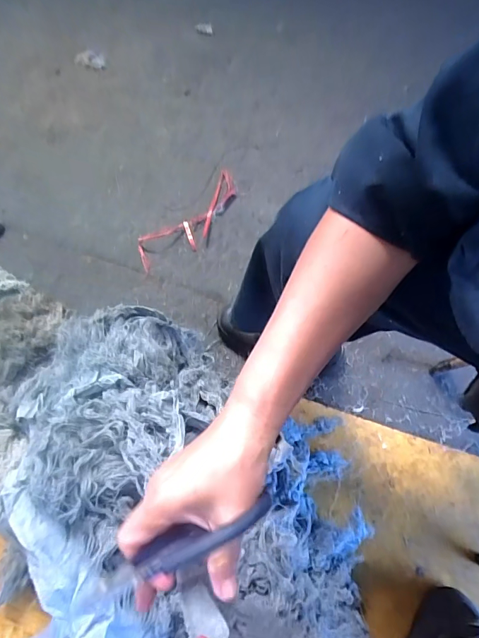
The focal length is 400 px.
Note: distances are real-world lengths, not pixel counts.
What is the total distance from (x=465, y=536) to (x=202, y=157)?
38.28 inches

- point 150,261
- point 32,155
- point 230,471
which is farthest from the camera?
point 32,155

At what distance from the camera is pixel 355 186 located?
0.933 ft

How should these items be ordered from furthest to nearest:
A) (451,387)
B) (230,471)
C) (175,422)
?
(451,387)
(175,422)
(230,471)

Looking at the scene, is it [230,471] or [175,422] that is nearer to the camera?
[230,471]

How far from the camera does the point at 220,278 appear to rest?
905mm

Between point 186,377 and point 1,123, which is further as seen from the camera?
point 1,123

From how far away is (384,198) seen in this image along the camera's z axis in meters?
0.274

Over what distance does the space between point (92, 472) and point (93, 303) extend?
0.487m

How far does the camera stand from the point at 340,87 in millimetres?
1261

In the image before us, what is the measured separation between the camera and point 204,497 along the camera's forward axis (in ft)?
0.847

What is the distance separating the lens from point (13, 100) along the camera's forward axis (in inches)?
47.64

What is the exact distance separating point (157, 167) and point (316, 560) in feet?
3.072

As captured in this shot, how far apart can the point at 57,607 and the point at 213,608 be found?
31.3cm

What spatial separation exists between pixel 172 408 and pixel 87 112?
1083 millimetres

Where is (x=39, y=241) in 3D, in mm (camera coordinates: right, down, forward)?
(-507, -196, 1001)

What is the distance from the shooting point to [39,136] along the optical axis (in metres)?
1.154

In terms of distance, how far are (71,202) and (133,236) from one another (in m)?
0.203

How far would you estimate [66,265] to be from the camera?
38.04 inches

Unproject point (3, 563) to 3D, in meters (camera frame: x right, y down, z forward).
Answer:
(-0.397, 0.413, 0.666)

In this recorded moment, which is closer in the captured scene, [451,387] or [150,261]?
[451,387]

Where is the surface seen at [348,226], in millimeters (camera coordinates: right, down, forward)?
(80, -68, 290)

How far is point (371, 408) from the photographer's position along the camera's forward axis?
2.509ft
